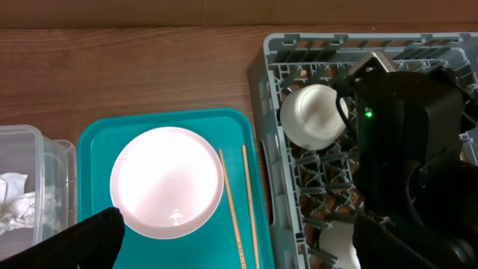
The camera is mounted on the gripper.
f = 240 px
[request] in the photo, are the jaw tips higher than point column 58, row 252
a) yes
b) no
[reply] a)
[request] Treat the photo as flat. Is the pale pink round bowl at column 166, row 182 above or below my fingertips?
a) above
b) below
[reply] a)
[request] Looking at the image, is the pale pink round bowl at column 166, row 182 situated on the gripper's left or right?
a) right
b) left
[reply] b)
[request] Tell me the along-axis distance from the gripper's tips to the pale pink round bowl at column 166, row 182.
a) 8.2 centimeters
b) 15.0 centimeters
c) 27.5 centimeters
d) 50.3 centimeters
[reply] c)
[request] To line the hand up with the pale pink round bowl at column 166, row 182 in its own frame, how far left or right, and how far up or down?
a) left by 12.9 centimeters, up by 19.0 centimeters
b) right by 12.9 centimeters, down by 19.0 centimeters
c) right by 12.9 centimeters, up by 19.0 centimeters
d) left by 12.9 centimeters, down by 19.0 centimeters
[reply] d)
